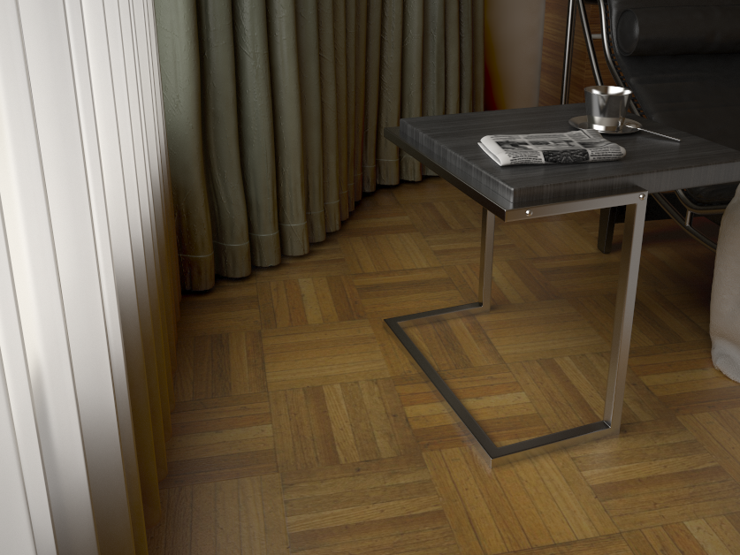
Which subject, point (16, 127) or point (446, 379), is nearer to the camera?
point (16, 127)

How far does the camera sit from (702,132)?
1.98 m

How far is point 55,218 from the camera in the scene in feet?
2.28

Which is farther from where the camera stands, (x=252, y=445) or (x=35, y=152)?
(x=252, y=445)

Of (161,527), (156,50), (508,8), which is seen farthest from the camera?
(508,8)

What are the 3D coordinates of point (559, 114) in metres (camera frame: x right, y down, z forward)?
(0.42, -0.36, 1.70)

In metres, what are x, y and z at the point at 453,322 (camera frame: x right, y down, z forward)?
(0.20, 0.11, 1.92)

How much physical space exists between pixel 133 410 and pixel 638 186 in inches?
35.0

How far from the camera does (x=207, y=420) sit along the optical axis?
1.58 m

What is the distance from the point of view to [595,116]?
155 centimetres

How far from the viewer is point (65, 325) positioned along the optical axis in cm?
65

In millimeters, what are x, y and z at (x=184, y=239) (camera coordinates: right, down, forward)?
(-467, -96, 1991)

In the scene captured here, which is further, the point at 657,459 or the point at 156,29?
the point at 156,29

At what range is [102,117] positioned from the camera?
3.25 ft

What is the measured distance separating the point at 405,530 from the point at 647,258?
129 cm

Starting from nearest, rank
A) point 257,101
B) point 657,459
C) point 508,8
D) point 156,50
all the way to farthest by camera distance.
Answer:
point 657,459 → point 156,50 → point 257,101 → point 508,8

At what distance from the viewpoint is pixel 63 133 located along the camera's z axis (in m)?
0.67

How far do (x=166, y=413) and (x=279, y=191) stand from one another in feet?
2.87

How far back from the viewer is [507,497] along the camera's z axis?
53.9 inches

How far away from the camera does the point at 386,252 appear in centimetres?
231

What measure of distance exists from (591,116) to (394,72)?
118 centimetres

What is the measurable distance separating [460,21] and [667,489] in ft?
6.34

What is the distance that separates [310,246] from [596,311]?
859mm
